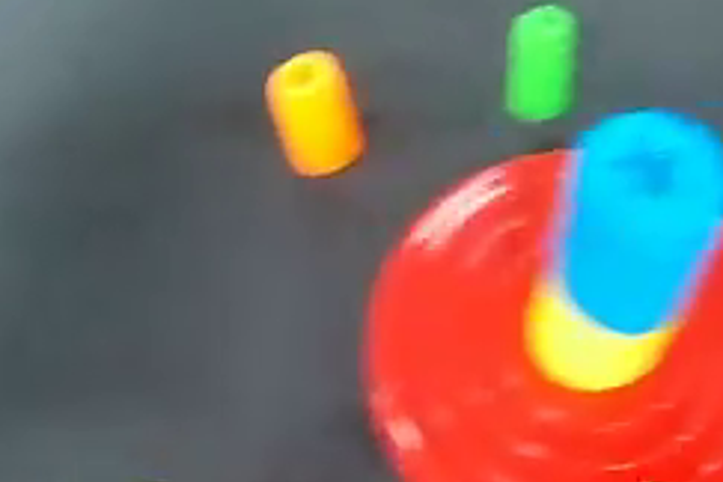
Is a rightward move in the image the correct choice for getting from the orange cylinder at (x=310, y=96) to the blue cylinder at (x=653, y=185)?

yes

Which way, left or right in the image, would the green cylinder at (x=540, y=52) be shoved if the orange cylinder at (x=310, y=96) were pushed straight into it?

right

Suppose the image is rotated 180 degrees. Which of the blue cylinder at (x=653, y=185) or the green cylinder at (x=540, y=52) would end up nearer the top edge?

the blue cylinder

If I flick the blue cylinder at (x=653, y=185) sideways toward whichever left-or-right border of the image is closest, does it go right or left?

right

